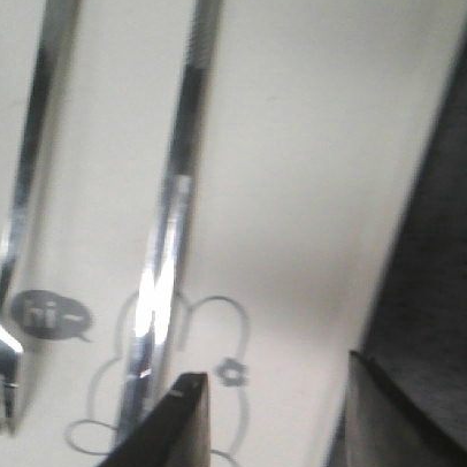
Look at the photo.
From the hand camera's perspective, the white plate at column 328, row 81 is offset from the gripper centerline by 2.3 inches up.
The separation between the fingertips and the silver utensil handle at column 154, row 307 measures 4.1 inches.
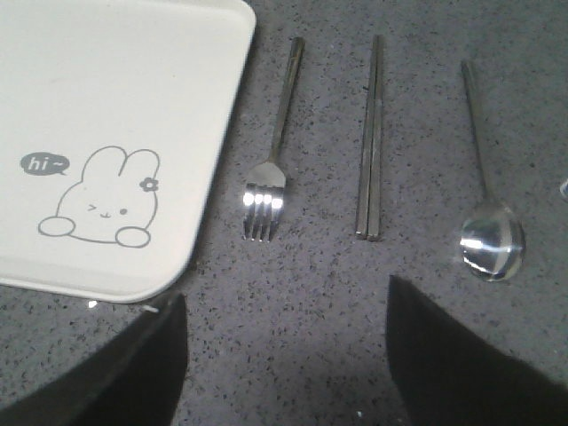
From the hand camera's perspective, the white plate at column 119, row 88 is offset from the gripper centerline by 1.4 inches up.
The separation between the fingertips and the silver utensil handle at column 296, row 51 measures 10.9 inches.
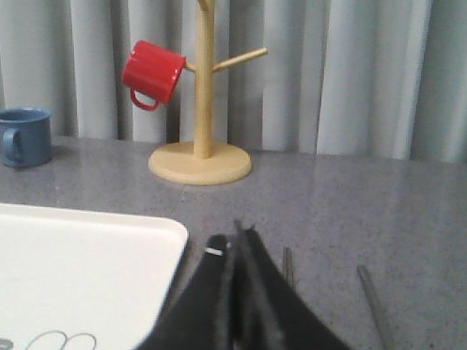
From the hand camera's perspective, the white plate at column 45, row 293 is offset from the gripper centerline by 7.2 inches down.
